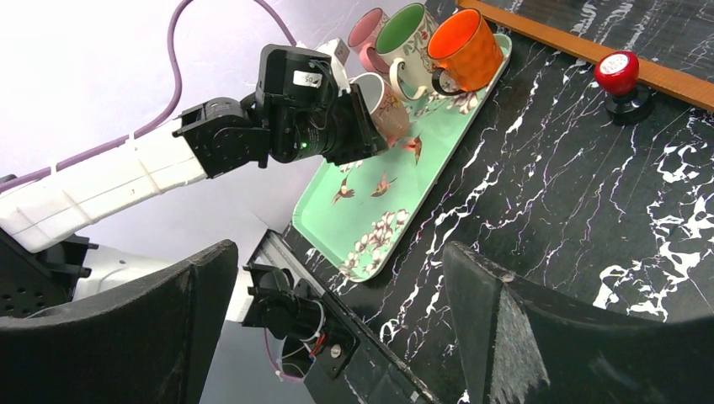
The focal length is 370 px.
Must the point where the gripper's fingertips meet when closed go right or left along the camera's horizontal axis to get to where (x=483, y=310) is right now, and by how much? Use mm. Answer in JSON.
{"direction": "right", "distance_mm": 44}

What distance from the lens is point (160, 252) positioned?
2.380ft

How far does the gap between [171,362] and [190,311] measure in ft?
0.049

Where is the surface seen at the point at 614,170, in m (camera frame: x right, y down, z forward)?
(0.267, -0.037, 0.376)

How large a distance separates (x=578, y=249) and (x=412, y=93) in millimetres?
384

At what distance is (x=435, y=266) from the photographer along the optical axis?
482mm

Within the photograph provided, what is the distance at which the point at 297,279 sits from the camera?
2.283 ft

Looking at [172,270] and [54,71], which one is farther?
[54,71]

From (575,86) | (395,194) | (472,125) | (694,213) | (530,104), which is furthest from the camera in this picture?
(395,194)

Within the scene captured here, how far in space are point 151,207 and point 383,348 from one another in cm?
50.7

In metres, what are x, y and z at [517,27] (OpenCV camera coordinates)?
(0.235, -0.262, 0.532)

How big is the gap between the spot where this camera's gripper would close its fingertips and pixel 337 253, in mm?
483

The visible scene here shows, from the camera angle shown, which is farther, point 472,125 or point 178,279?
point 472,125

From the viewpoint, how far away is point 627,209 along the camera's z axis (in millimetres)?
353

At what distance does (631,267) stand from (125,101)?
0.746 metres

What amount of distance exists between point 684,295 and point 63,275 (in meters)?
0.575

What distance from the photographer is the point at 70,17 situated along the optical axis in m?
0.550

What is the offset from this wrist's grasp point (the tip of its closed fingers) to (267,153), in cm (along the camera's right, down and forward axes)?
(-8.7, -7.3, 23.5)

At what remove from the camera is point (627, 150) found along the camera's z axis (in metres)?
0.376

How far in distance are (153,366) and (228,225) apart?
0.729 meters

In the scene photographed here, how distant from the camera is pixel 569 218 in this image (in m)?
0.388

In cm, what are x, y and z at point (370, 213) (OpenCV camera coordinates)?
(2.1, 1.3, 61.5)

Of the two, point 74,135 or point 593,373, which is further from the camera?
point 74,135

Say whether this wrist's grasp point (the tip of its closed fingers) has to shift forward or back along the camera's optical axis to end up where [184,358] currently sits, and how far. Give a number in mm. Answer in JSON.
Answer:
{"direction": "back", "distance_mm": 46}

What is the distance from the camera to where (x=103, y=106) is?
23.80 inches

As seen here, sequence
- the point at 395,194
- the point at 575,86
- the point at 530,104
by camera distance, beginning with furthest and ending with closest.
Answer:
the point at 395,194 → the point at 530,104 → the point at 575,86

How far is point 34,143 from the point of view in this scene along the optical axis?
0.575 m
